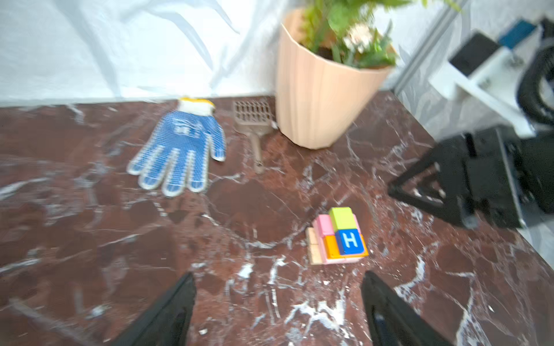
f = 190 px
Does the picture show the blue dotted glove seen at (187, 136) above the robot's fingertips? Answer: Yes.
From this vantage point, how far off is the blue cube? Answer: 265 mm, roughly.
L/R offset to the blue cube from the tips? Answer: Looks like 102 mm to the right.
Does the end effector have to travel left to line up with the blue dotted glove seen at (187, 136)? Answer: yes
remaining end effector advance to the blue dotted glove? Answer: Around 309 mm to go.
